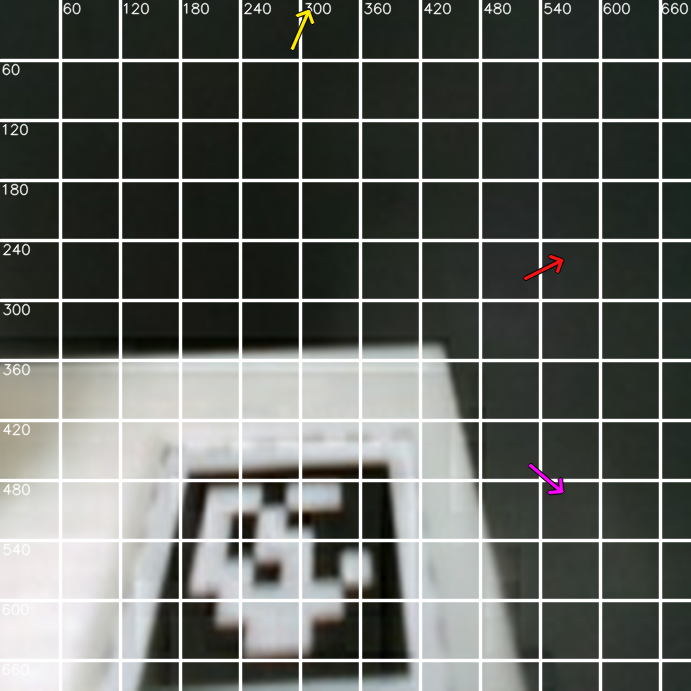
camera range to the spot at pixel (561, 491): 14 cm
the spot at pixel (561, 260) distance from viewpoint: 13 cm
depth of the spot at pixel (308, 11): 12 cm
